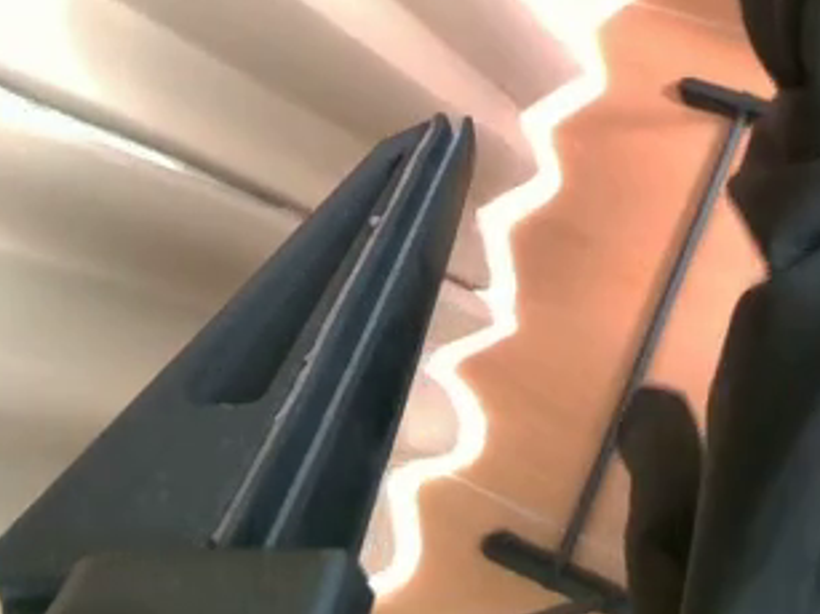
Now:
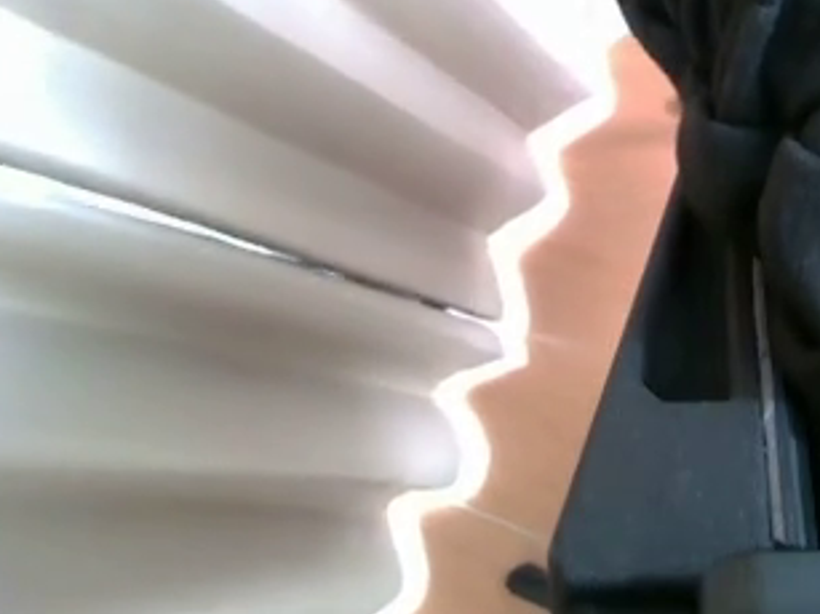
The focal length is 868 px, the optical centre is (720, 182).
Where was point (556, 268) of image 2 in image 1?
[546, 242]
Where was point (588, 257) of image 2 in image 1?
[578, 234]
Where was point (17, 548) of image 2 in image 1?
[7, 481]
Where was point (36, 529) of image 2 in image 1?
[26, 464]
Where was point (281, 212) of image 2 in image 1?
[282, 168]
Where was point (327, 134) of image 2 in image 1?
[330, 95]
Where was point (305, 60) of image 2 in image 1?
[315, 20]
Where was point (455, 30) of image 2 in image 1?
[460, 1]
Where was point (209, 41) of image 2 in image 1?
out of view
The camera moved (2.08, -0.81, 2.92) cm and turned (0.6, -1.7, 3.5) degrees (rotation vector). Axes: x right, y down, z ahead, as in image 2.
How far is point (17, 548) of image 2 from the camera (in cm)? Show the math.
Match in image 1: (7, 481)
Lens distortion: too large to triangulate
Estimated depth ≈ 74.0 cm
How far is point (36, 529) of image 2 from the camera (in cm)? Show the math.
Match in image 1: (26, 464)
Lens distortion: too large to triangulate
Estimated depth ≈ 75.0 cm
